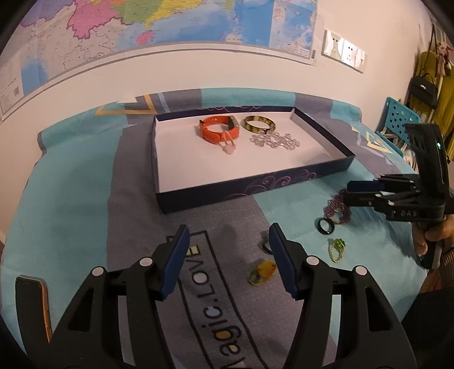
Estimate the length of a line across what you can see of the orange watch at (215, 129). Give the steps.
True size ≈ 6.1 cm
Edge pixels: (200, 133), (239, 125)
Size in the image = √((239 - 200)² + (133 - 125)²) = 40 px
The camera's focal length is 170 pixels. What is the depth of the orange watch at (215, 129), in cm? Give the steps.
Distance = focal length × true size / size in the image = 170 × 6.1 / 40 = 25.9 cm
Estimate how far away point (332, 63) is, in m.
0.37
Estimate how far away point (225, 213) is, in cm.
17.7
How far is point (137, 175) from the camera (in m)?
0.20
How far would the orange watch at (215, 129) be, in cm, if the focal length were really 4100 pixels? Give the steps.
Distance = focal length × true size / size in the image = 4100 × 6.1 / 40 = 625.2 cm
